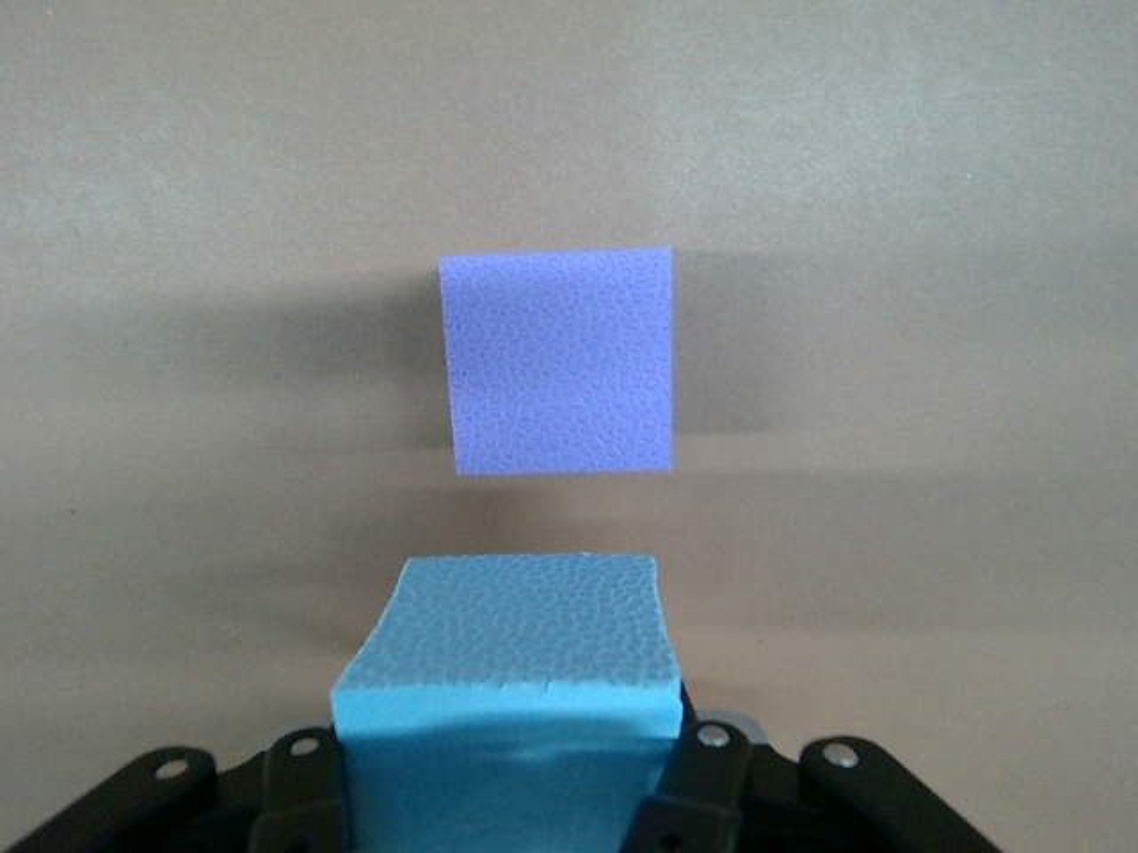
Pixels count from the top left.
What's the grasp width for the purple block located at x=559, y=336? Reply in plain English. -> Close to 0.060 m.
What depth would a depth sensor at the camera report for the blue block located at x=507, y=709? Reply in plain English. -> The depth is 0.120 m.
From the camera, how far is the purple block located at x=559, y=336? Reply in plain English. -> It's 0.183 m away.
